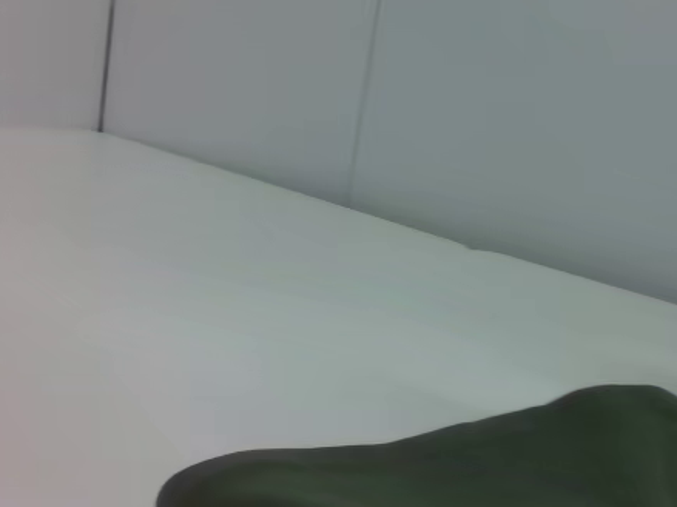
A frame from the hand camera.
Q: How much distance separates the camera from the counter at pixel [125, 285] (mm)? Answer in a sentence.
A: The distance from the camera to the counter at pixel [125, 285] is 611 mm.
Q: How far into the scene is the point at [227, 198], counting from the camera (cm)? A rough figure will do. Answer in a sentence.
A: The point at [227, 198] lies at roughly 96 cm from the camera.
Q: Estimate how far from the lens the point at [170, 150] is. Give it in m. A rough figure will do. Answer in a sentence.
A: Relative to the camera, the point at [170, 150] sits at a depth of 1.22 m.
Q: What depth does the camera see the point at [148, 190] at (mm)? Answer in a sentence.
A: The distance from the camera to the point at [148, 190] is 931 mm.
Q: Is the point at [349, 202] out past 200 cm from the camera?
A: no
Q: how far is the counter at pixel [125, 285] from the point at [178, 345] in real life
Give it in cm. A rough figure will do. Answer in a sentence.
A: The estimated distance from the counter at pixel [125, 285] to the point at [178, 345] is 11 cm.
